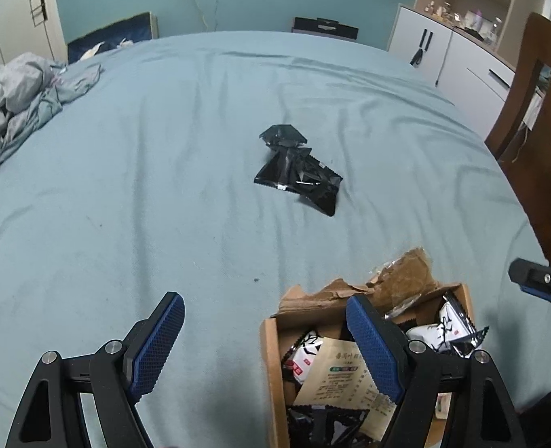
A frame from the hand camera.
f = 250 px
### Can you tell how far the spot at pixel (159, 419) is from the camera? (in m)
0.148 m

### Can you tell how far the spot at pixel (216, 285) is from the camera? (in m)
0.221 m

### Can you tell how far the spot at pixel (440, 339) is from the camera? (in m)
0.146 m

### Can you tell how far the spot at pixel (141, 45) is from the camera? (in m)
0.583 m

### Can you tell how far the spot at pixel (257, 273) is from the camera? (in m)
0.232 m

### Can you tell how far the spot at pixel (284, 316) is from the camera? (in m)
0.152 m

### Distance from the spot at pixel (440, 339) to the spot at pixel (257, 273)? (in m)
0.171 m

